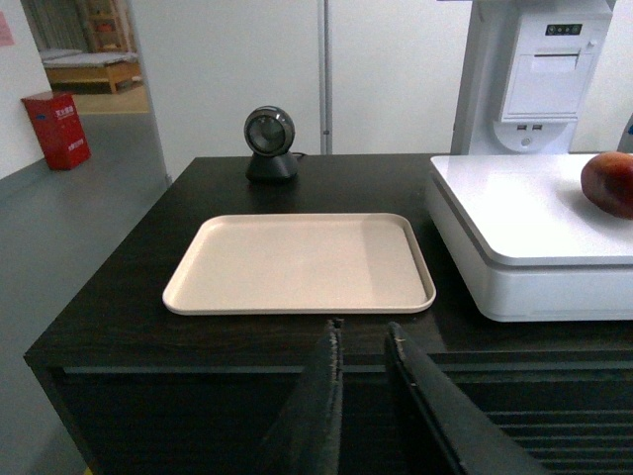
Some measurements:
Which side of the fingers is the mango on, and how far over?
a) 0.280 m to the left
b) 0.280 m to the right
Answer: b
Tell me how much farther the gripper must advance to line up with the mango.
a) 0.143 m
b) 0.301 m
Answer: b
